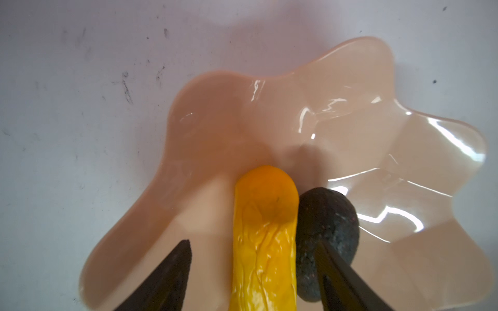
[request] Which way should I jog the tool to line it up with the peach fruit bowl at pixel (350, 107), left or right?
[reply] right
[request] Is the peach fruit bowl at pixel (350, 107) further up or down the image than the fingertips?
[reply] up
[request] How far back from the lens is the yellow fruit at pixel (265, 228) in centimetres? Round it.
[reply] 11
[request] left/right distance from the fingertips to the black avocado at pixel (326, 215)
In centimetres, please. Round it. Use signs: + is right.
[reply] 5
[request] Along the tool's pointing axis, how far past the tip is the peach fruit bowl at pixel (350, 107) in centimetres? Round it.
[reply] 6
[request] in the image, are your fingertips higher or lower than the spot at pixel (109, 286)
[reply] higher
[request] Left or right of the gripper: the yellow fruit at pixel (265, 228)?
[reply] right
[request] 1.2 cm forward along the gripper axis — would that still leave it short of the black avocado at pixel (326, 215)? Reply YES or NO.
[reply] YES
